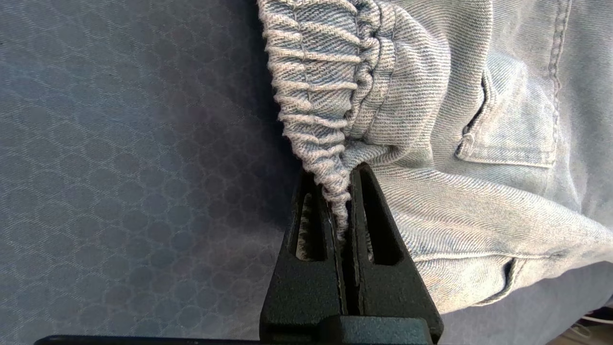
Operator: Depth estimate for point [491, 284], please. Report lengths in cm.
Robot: 17.5 cm.
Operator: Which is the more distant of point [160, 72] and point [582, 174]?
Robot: Point [582, 174].
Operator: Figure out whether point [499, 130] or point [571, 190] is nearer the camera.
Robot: Point [499, 130].
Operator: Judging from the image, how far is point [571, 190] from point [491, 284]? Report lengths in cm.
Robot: 10.2 cm.
